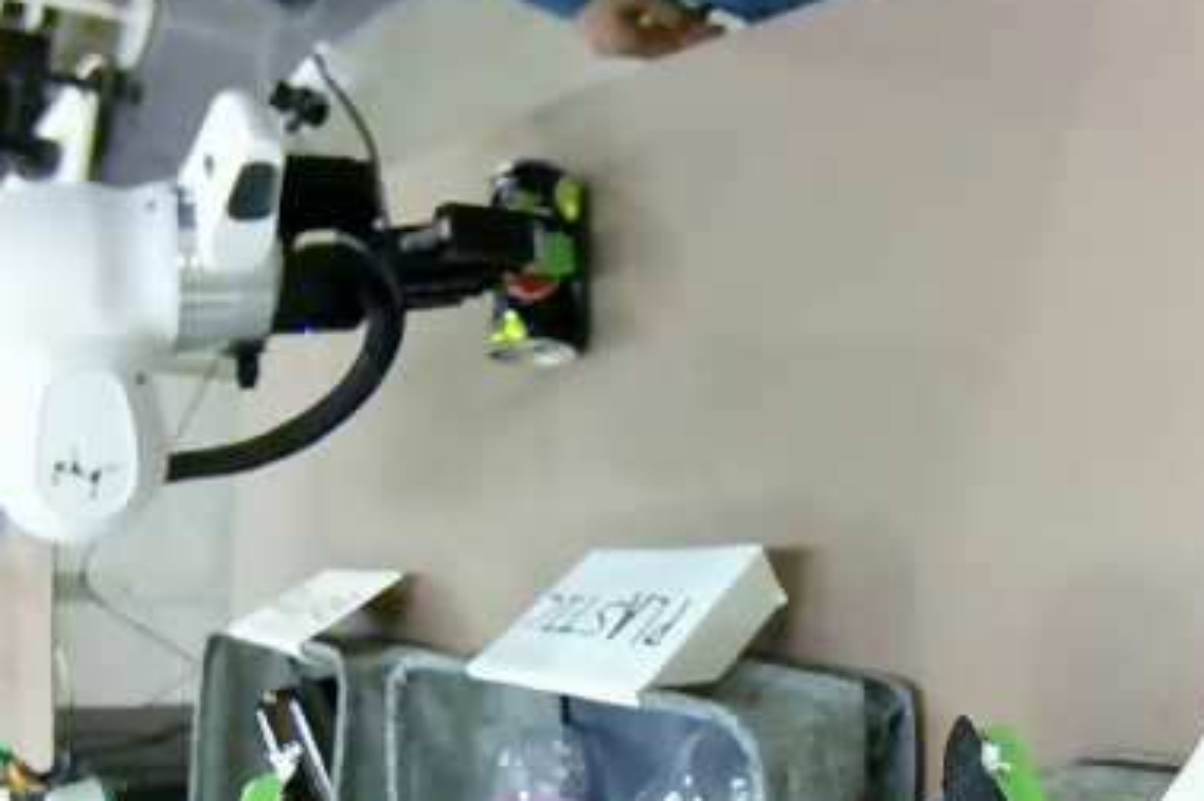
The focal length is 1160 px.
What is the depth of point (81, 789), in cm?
173.0
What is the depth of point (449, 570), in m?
0.771
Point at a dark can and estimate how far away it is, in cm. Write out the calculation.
Position in the image: (544, 297)
Edge pixels: (540, 163), (540, 363)
Span in the image = 363 - 163 = 200 px
True span ~ 11.7 cm
Distance from the camera = focal length * true span / span in the image = 1160 * 11.7 / 200 = 67.9 cm
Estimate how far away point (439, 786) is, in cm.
65.0
